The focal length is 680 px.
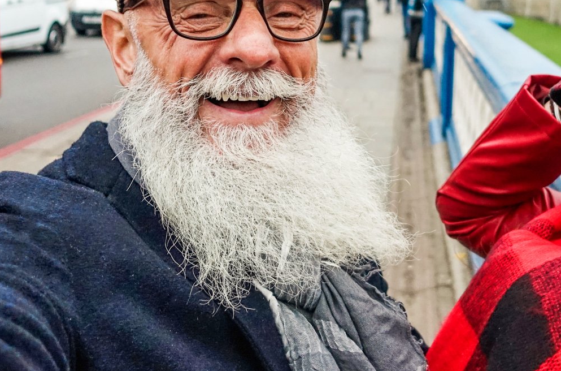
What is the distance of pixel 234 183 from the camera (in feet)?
4.76

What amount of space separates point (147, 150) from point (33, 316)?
0.50m

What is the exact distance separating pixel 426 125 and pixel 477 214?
693cm

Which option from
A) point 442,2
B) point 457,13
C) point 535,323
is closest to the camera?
point 535,323

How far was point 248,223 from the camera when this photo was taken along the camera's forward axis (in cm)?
142

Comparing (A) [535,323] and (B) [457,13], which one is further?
(B) [457,13]

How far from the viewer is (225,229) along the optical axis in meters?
1.40

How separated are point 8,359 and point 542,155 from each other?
1470mm

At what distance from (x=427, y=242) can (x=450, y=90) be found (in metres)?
2.63

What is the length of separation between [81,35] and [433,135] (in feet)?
50.3

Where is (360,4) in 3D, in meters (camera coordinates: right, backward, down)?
(1.70, -14.33, -3.87)

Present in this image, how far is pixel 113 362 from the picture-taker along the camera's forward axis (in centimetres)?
110

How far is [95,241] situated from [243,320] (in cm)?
28

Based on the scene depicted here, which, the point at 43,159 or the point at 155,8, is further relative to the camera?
the point at 43,159

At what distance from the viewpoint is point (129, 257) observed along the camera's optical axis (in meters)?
1.19

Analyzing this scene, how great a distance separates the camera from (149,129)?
145 cm

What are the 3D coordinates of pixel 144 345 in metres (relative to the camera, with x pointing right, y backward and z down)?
(-0.20, -1.12, 0.24)

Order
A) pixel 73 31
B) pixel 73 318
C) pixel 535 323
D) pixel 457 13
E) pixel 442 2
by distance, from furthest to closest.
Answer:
1. pixel 73 31
2. pixel 442 2
3. pixel 457 13
4. pixel 535 323
5. pixel 73 318

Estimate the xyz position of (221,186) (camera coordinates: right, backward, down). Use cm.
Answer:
(-12, -143, 0)

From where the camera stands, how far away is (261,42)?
1.45 metres

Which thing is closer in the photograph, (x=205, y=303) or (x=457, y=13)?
(x=205, y=303)

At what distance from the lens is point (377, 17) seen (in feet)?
94.3

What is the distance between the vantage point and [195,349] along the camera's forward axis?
119 cm
